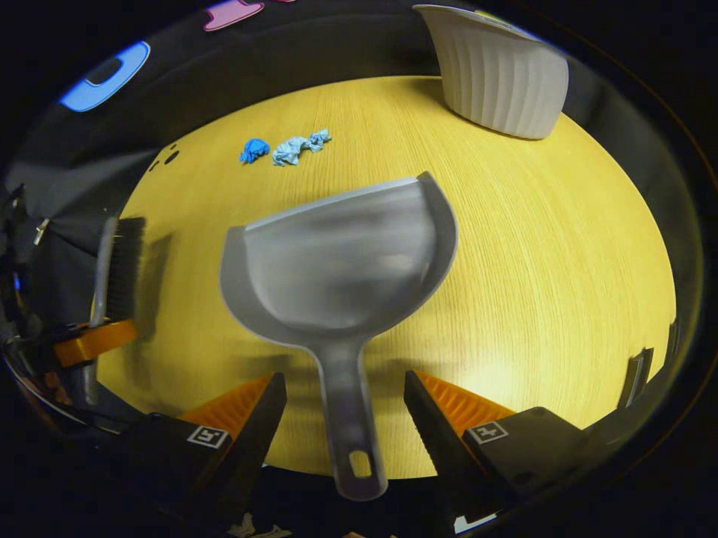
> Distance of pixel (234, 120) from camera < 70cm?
Yes.
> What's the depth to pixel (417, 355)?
16.3cm.
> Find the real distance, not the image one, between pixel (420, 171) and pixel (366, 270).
13.8cm.
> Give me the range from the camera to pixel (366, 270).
18.9cm.
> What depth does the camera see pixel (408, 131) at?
25.8cm.
